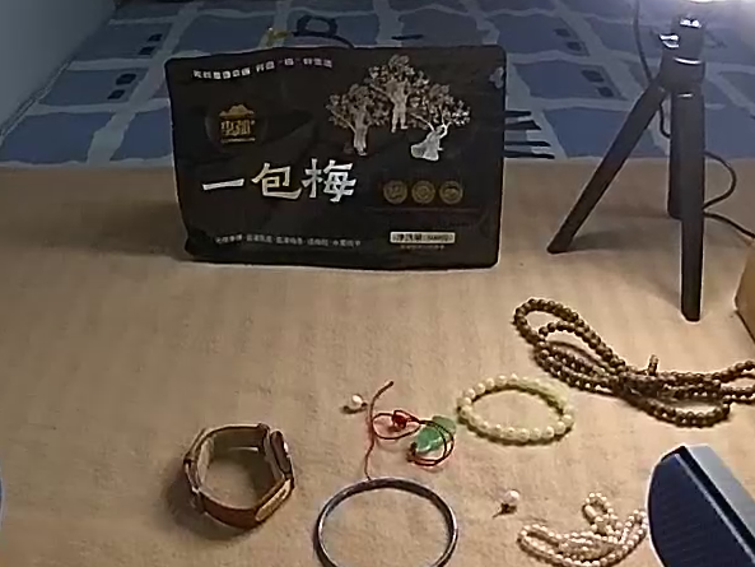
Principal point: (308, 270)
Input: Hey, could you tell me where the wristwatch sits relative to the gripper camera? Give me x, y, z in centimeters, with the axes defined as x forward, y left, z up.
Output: (42.2, 3.8, -12.0)
